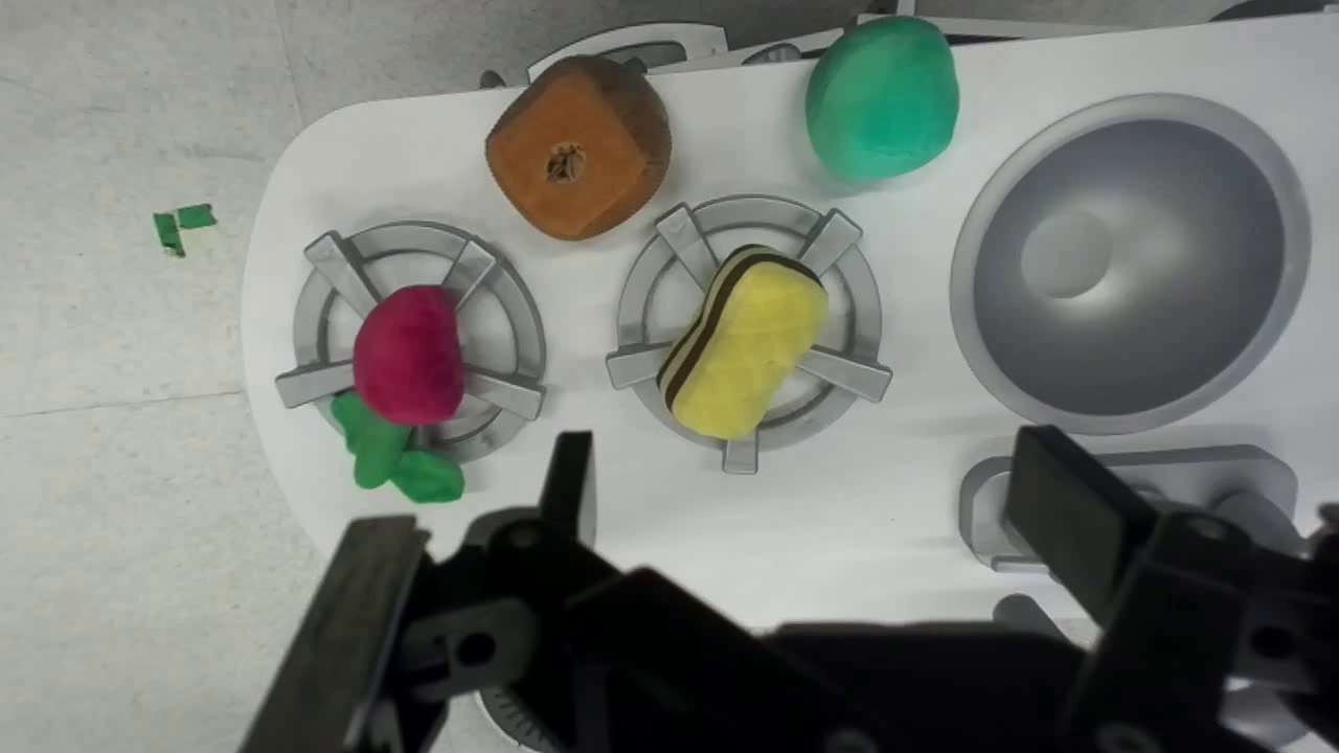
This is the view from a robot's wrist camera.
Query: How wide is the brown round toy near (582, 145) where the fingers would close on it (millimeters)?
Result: Around 85 mm, I'd say.
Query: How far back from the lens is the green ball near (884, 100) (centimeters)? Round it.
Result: Around 32 cm.
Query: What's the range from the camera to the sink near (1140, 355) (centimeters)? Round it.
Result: The camera is 39 cm from the sink near (1140, 355).
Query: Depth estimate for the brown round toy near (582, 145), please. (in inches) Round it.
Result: Roughly 13 in.
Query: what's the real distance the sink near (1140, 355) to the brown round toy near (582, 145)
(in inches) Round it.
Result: ~12 in
